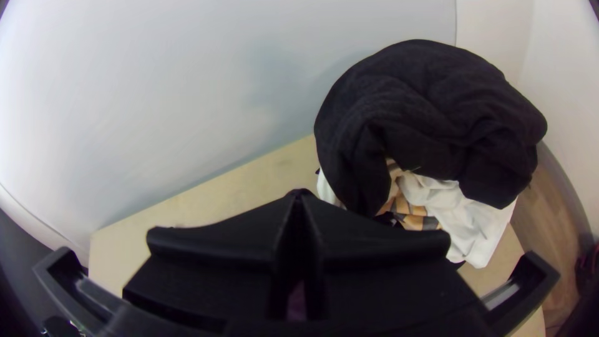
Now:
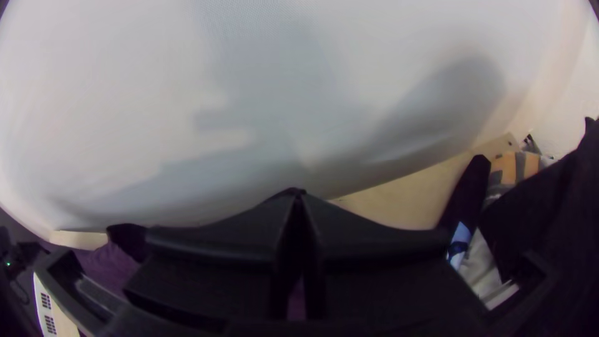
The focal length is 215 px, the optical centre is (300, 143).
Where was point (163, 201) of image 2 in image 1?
[195, 170]
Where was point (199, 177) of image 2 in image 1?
[216, 148]
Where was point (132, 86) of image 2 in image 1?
[184, 103]
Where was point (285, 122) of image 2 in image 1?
[252, 111]
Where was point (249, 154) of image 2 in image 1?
[240, 130]
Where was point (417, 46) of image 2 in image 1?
[306, 62]
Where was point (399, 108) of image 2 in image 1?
[311, 94]
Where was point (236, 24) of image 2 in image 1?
[224, 74]
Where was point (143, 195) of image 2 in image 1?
[183, 167]
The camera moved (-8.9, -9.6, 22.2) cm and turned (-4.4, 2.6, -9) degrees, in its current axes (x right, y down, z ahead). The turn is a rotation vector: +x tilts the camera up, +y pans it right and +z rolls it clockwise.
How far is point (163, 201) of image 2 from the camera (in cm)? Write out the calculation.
In image 1: (195, 170)
Lens distortion: too large to triangulate
Estimated depth ≈ 25.2 cm
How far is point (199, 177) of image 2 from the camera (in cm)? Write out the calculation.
In image 1: (216, 148)
Lens distortion: too large to triangulate
Estimated depth ≈ 23.3 cm
